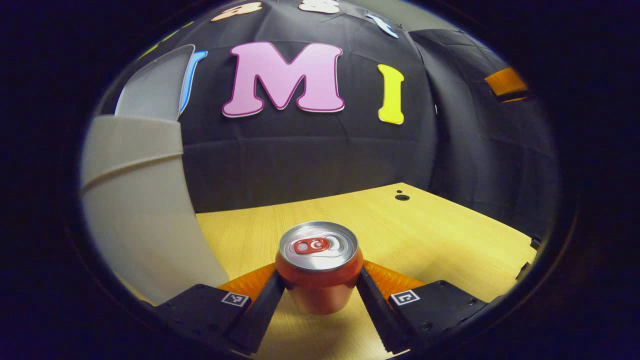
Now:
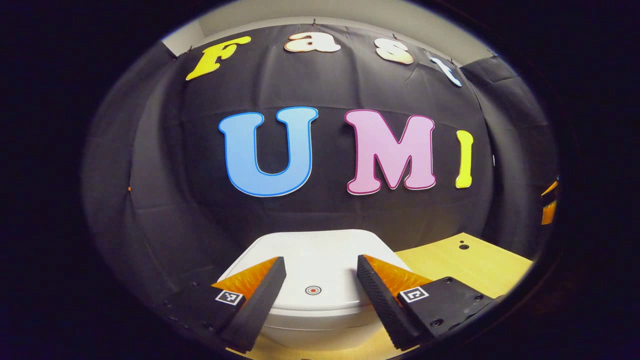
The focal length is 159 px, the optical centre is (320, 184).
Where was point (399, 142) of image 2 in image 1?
[289, 63]
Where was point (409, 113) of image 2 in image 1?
[310, 42]
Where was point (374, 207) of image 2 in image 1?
[260, 133]
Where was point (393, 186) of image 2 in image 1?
[280, 105]
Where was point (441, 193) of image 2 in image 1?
[358, 126]
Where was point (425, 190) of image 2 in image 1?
[329, 114]
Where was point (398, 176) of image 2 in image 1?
[287, 95]
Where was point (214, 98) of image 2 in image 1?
out of view
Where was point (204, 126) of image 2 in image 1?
out of view
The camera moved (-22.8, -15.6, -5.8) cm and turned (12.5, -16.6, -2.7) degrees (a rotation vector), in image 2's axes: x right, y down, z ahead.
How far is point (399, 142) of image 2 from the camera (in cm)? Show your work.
Match in image 1: (289, 63)
Lens distortion: too large to triangulate
Depth by eye ≈ 47.4 cm
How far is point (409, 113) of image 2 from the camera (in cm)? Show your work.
Match in image 1: (310, 42)
Lens distortion: too large to triangulate
Depth by eye ≈ 46.3 cm
